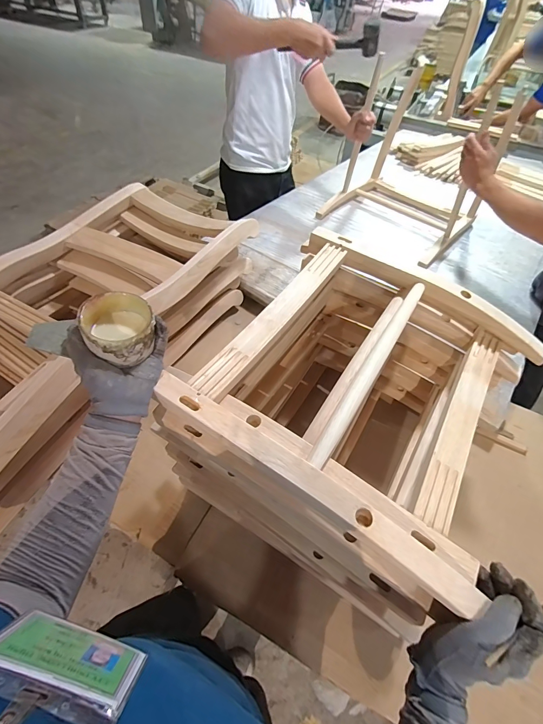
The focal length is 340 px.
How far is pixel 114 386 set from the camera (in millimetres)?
390

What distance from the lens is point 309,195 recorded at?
150.8cm

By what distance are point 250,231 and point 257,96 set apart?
75.1 centimetres

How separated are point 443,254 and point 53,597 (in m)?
1.38

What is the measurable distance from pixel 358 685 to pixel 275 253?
41.78 inches

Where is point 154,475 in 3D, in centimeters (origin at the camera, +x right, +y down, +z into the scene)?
(-24.8, 24.2, 72.9)

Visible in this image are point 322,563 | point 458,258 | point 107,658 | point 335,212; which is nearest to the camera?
point 107,658

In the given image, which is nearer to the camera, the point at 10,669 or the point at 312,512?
the point at 10,669

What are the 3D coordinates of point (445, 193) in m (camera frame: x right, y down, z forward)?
(0.842, -0.810, 1.649)

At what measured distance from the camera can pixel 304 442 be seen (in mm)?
419

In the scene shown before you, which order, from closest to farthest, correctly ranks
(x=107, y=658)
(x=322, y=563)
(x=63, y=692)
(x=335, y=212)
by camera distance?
(x=63, y=692), (x=107, y=658), (x=322, y=563), (x=335, y=212)

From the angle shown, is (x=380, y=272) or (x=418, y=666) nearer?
(x=418, y=666)

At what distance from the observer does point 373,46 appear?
39.88 inches

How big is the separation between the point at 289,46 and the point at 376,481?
50.09 inches

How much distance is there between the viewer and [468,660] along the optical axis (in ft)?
1.05

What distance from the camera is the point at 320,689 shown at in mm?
666

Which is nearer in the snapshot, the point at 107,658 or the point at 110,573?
the point at 107,658

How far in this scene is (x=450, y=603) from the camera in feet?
1.11

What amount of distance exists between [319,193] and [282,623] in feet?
5.04

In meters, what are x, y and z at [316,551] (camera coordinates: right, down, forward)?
(0.063, 0.267, 0.482)

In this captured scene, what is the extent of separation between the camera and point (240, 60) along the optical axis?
1177 mm

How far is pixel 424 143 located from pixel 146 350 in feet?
7.10

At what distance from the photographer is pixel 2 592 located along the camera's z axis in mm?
332
